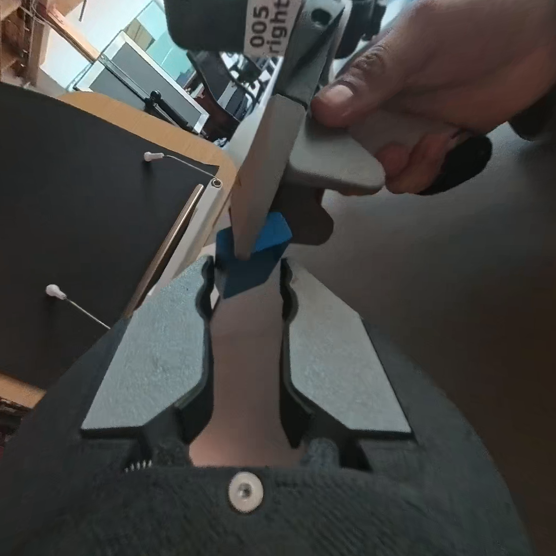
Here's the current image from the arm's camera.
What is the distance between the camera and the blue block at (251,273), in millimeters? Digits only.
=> 134
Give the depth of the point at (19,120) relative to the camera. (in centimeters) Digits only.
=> 31.2
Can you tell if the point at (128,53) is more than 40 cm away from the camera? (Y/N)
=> Y
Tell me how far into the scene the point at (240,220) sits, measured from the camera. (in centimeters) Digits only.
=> 11.4
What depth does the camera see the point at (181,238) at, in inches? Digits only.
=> 12.2
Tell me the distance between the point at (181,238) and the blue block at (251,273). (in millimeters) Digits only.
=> 202
